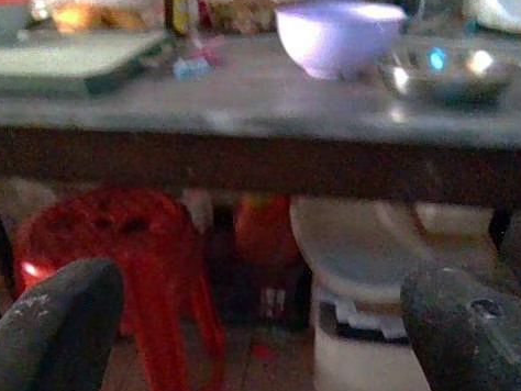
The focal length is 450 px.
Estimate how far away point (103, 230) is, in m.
0.671
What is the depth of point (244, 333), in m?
1.096
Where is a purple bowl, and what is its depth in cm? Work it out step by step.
Pixel: (332, 38)
Edges: (281, 40), (392, 40)
Span in pixels = 392 - 281 = 111 px
Physical span ~ 10.6 cm
Depth = focal length * physical span / span in pixels = 450 * 10.6 / 111 = 43.0 cm
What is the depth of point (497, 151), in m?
0.360
